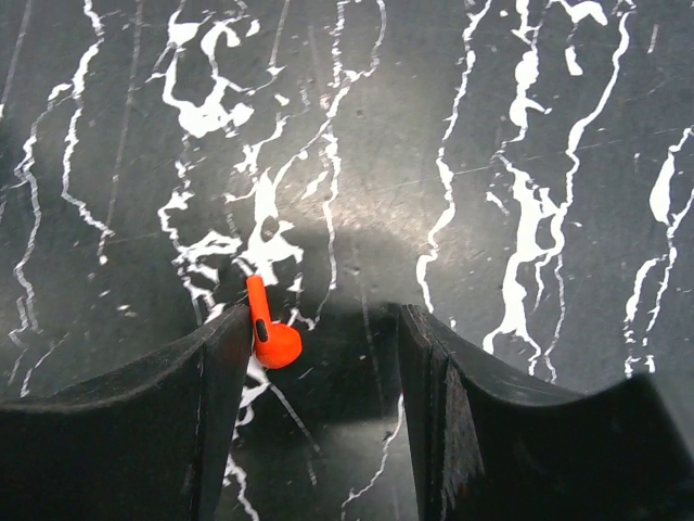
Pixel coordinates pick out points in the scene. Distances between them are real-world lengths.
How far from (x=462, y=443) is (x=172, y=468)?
5.2 centimetres

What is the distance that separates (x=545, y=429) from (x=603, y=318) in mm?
149

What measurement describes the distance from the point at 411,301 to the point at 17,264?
13.8cm

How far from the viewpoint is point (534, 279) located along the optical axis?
0.548 feet

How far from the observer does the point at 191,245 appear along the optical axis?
15.0 centimetres

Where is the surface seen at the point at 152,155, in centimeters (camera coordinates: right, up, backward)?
(-6.8, 3.8, -14.8)

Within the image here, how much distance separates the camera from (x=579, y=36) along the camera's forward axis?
0.544 feet

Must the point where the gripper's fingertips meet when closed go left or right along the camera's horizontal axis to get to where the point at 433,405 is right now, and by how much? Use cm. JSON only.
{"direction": "right", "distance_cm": 2.7}

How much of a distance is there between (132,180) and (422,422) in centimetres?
12.3

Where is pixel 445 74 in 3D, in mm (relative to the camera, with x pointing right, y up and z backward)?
(37, 71, -159)

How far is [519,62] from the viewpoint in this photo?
16.3 cm

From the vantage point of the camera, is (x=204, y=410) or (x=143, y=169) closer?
(x=204, y=410)

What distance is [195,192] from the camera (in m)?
0.15

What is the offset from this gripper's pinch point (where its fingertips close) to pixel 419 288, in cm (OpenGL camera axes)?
(3.5, 0.8, -1.2)

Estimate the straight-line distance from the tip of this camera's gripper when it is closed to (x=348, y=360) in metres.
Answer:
0.02

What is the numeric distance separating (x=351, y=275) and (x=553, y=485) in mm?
113

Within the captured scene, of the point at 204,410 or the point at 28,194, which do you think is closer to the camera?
the point at 204,410

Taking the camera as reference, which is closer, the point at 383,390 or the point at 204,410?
the point at 204,410

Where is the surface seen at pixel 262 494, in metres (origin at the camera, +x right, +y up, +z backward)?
(-0.031, -0.085, -0.157)

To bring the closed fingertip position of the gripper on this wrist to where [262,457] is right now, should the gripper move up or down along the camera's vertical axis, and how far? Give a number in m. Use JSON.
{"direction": "down", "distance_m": 0.054}

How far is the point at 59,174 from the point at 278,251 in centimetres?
7.9

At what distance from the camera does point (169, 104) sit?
0.15 meters

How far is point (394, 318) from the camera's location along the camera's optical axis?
161mm

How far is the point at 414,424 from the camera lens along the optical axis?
11.7 centimetres

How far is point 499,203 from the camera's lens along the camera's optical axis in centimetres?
16.4
